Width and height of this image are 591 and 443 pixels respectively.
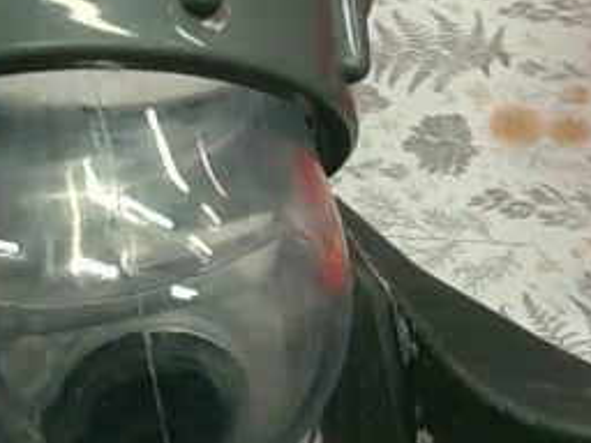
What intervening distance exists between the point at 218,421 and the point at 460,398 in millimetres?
25

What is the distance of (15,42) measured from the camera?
0.262 feet

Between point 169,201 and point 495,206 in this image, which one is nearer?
point 169,201

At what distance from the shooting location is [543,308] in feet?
2.228

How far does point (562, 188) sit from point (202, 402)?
2.205ft

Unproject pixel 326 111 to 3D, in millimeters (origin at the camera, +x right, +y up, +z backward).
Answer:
(3, 12, -96)

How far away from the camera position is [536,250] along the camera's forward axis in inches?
27.67

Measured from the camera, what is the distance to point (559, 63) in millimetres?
788

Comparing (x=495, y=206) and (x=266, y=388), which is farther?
(x=495, y=206)

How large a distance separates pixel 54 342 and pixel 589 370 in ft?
0.157

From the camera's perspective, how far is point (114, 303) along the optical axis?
0.272 ft

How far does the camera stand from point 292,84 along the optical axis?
3.56 inches

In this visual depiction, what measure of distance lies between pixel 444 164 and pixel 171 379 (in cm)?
67.8

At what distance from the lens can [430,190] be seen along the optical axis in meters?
0.739

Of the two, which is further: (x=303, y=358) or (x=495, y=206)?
(x=495, y=206)

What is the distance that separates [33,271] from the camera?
0.083 meters

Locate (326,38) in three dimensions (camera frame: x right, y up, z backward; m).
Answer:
(0.003, 0.019, -0.096)
